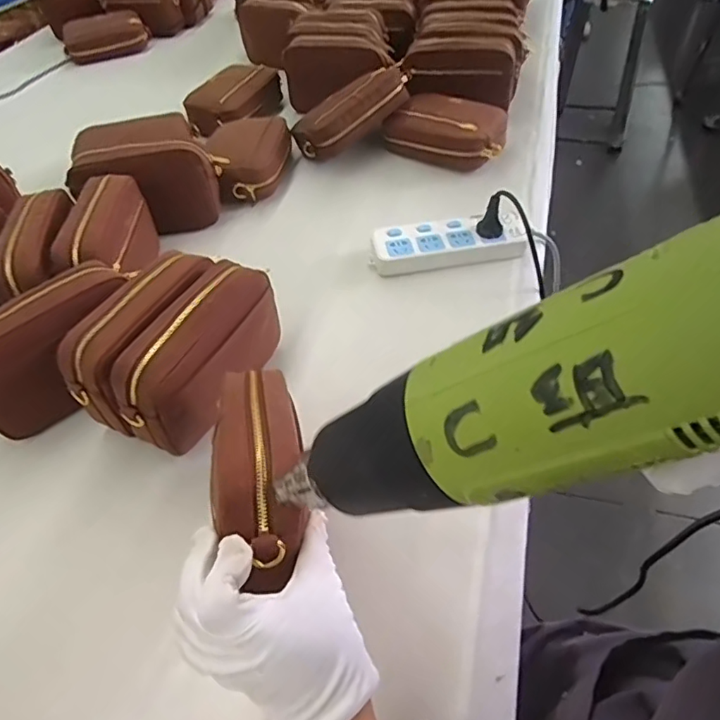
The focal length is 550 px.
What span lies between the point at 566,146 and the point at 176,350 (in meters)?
1.872

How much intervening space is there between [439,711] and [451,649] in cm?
4.1

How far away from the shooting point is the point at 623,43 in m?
1.874

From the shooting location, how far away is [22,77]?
50.34 inches

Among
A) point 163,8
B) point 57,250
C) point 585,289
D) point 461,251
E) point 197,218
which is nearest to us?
point 585,289

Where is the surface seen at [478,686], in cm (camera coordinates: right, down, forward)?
(8.8, 24.1, 40.4)

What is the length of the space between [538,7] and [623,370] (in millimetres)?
1206

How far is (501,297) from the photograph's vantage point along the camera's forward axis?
2.274ft

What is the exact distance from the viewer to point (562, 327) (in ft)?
0.621

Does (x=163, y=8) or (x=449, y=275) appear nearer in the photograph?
(x=449, y=275)

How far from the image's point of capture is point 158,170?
2.356ft

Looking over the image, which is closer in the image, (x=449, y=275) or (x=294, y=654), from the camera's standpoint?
(x=294, y=654)

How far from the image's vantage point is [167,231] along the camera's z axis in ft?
2.579

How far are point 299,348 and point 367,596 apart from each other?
12.01 inches

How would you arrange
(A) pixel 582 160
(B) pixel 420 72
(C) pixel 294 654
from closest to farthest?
(C) pixel 294 654, (B) pixel 420 72, (A) pixel 582 160

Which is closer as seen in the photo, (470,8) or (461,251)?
(461,251)

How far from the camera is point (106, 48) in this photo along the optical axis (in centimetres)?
124.8

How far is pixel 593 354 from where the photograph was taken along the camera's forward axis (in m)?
0.177

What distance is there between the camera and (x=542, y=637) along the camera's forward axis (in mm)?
592

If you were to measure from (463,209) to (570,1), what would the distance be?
124.2 cm

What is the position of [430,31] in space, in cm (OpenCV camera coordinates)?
(12.1, -56.2, 93.3)

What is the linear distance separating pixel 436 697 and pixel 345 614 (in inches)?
4.77

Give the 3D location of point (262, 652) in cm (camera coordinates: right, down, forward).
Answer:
(-5.3, 16.0, 29.9)
